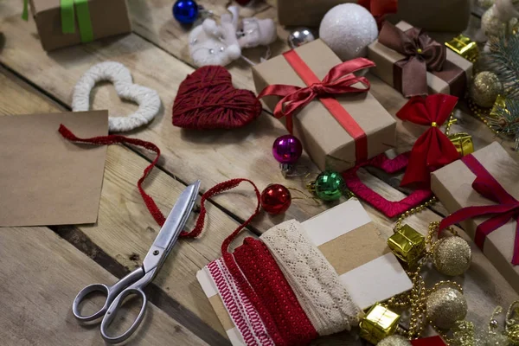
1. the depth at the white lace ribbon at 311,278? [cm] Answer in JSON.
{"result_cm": 95.6}
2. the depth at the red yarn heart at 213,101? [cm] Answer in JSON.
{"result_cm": 110.6}
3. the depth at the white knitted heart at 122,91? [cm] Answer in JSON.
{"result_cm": 115.0}
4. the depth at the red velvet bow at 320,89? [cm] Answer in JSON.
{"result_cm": 107.1}
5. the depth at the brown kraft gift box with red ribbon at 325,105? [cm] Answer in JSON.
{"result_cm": 106.4}
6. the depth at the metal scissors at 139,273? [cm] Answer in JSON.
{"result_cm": 98.0}
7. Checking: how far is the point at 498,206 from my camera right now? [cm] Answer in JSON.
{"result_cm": 98.1}
